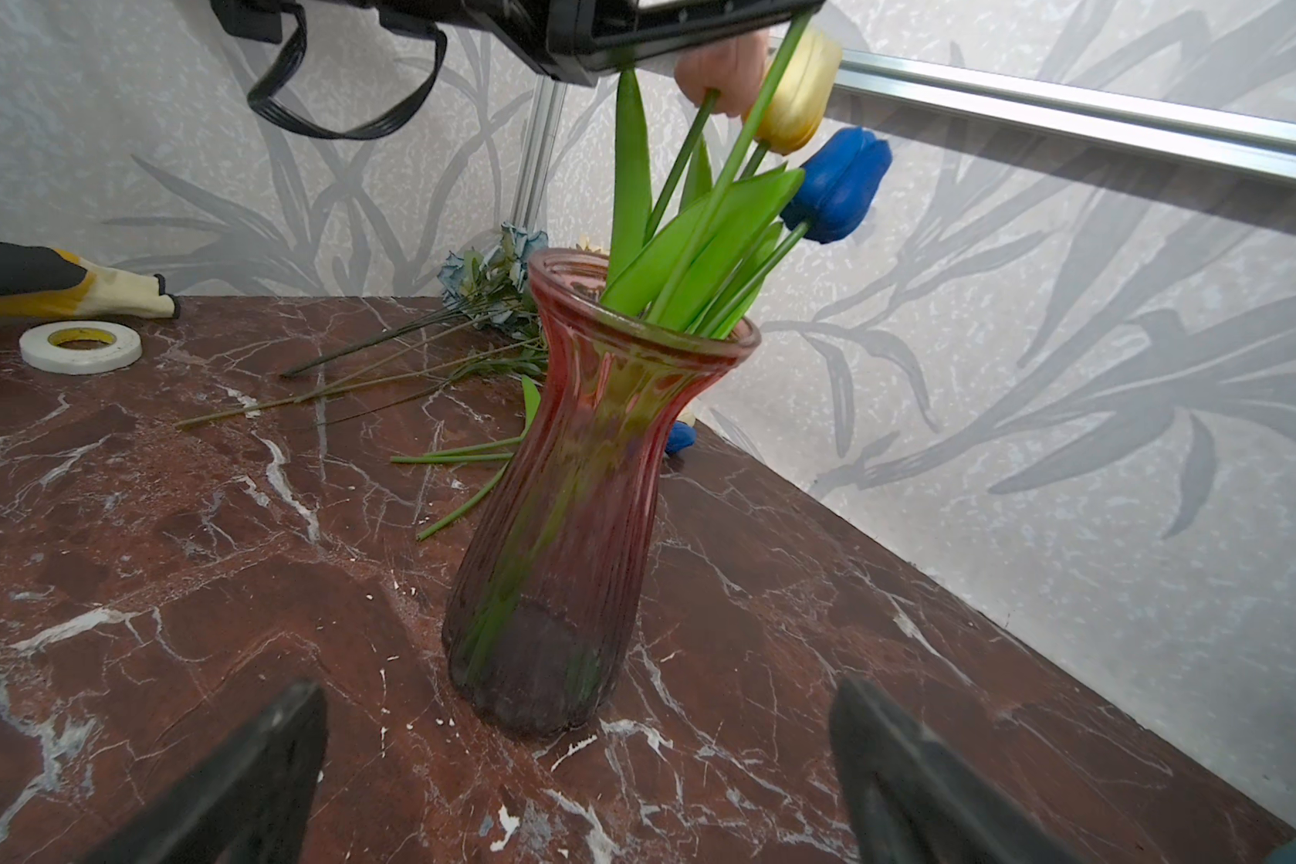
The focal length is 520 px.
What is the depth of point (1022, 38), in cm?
45.8
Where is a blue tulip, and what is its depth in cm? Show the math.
Position in the image: (847, 167)
Opposite edges: (803, 167), (871, 201)
Apparent size = sqrt((871 - 803)^2 + (201 - 167)^2) = 76 px
Physical size ≈ 3.1 cm
Distance = focal length * physical size / apparent size = 520 * 3.1 / 76 = 21.2 cm
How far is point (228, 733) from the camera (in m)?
0.237
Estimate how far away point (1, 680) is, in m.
0.228
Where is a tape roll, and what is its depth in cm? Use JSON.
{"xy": [44, 340], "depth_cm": 41.4}
